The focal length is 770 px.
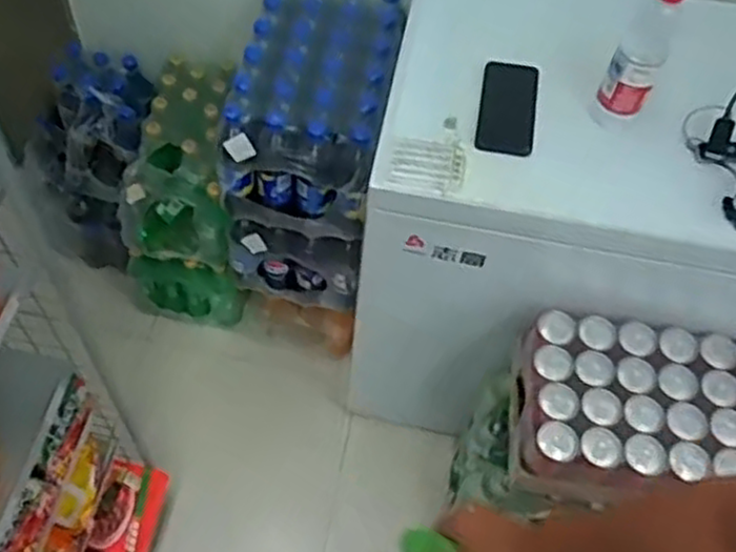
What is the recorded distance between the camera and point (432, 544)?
0.784 meters

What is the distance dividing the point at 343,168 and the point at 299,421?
69.2 cm

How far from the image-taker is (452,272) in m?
1.178

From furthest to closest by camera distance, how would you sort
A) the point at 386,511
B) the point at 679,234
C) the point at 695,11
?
1. the point at 386,511
2. the point at 695,11
3. the point at 679,234

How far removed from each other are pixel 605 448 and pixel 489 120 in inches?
18.60

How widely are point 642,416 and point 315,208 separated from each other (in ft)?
1.954

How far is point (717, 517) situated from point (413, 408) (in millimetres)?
1121

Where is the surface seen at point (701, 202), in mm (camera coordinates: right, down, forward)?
(439, -97, 1050)

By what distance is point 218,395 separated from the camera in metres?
1.688

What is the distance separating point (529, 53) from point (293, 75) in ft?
1.263

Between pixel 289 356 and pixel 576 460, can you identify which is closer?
pixel 576 460

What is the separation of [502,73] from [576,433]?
1.722ft

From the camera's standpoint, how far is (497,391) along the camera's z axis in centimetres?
132.9

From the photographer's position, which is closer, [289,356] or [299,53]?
[299,53]

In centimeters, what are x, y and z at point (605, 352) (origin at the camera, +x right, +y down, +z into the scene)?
(33.3, 10.8, 111.5)

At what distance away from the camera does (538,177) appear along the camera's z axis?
3.459ft

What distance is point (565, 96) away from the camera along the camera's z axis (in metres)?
1.124

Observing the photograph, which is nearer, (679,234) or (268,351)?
(679,234)

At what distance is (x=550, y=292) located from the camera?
1172 millimetres

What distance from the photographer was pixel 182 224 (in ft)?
5.263

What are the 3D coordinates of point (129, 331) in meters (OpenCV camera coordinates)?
(-0.549, 0.129, 1.738)

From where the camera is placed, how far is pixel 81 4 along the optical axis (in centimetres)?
156.0

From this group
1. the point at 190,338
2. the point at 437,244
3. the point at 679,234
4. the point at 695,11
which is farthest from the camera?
the point at 190,338
